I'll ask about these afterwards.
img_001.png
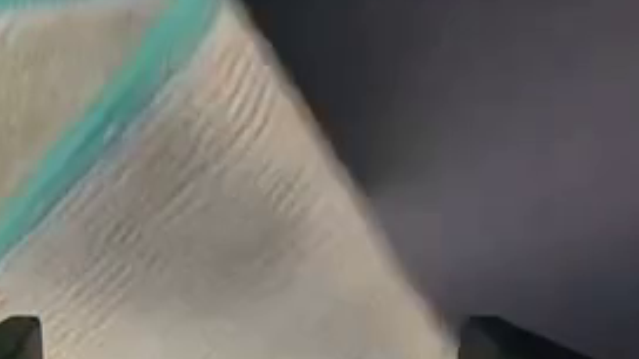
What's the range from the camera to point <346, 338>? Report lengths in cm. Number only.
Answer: 14.2
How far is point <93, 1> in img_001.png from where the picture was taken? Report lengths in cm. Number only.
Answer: 12.3
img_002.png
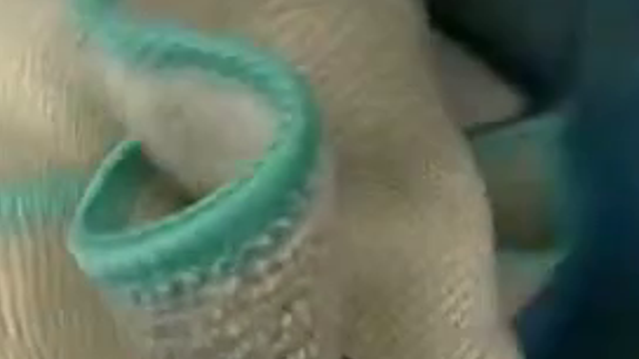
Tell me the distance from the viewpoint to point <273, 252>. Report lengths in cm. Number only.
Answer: 7.6
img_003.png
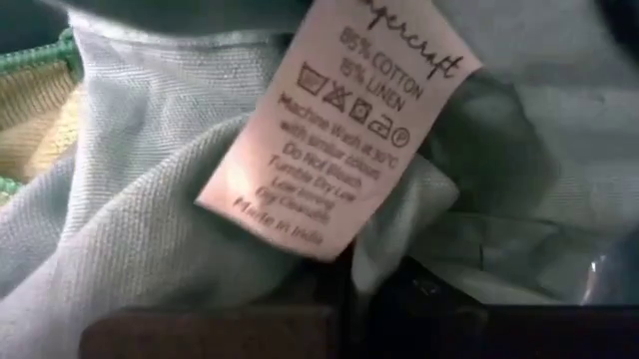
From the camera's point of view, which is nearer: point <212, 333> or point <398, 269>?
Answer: point <212, 333>
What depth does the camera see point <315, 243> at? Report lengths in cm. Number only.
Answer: 8.2
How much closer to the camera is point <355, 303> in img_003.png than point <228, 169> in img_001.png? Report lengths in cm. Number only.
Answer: 4.9
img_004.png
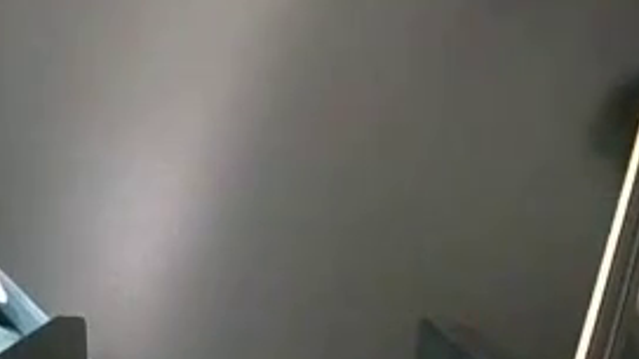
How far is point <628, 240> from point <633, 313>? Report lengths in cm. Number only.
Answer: 4.1
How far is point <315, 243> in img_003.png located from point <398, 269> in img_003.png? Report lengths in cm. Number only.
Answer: 2.1
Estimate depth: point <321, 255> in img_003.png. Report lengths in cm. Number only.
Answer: 8.4
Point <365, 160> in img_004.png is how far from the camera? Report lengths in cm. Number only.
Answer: 39.0
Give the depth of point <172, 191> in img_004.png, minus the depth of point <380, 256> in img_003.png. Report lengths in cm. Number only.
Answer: 26.5
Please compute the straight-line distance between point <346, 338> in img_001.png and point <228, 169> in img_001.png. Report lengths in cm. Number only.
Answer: 4.0
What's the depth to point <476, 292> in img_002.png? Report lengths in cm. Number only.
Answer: 12.0
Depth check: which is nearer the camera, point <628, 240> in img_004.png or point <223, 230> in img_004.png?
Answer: point <223, 230> in img_004.png
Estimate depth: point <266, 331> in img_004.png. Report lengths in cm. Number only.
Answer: 35.4
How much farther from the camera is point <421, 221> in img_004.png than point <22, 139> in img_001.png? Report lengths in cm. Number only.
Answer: 27.4
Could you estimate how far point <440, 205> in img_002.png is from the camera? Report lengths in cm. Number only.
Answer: 12.2
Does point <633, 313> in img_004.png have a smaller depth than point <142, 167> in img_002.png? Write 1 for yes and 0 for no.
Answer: 0
